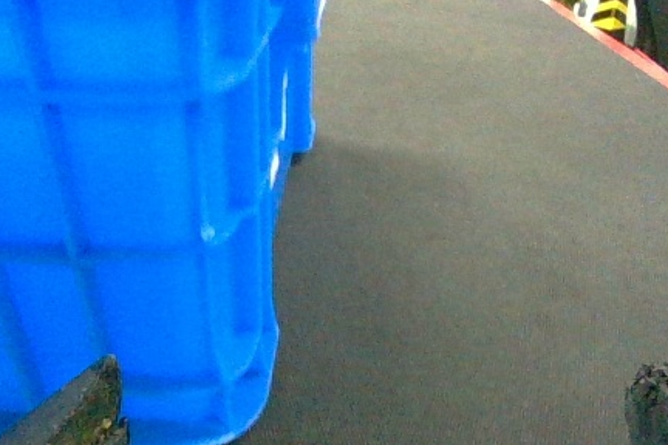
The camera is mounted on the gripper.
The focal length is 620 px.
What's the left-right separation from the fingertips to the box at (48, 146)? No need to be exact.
Left 3 inches
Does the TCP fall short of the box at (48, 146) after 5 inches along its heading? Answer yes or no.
No
